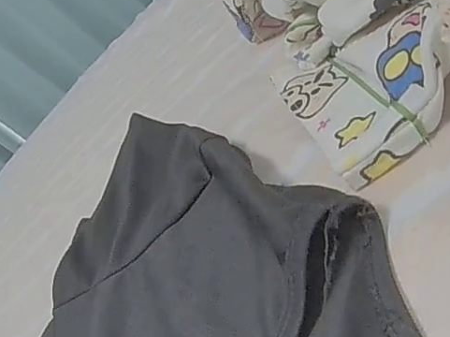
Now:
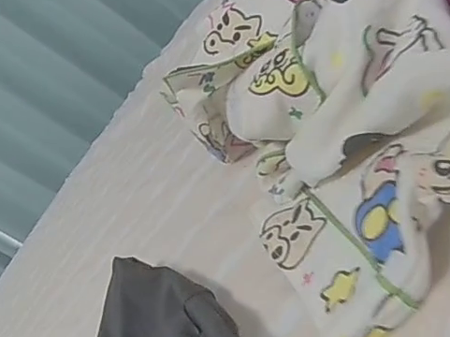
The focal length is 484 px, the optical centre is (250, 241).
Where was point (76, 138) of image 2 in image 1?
[93, 41]
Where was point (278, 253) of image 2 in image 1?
[297, 105]
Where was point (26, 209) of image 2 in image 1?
[35, 105]
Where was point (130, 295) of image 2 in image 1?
[144, 146]
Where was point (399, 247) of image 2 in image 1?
[417, 81]
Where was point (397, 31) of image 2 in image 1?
out of view
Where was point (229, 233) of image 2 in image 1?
[249, 99]
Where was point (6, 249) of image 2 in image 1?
[9, 144]
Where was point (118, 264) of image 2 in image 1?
[136, 120]
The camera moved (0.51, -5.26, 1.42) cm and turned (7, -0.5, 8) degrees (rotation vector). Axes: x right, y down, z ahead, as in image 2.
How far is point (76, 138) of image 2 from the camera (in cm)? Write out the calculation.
Match in image 1: (93, 41)
Lens distortion: too large to triangulate
Estimated depth ≈ 148.7 cm
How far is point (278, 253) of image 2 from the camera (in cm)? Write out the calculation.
Match in image 1: (297, 105)
Lens distortion: small
Corrected for the turn = (297, 105) rotated by (-7, 0.5, -8) degrees = (285, 161)
Parallax in y = 161 - 253 = -92 px
Pixels from centre = 161 - 241 = -80 px
Depth = (focal length * move down - pixels from centre * move ahead) / parallax = (484 * (-5.26) - (-80) * 1.42) / (-92) = (-2545.84 - (-113.6)) / (-92) = -2432.24 / (-92) = 26.4 cm
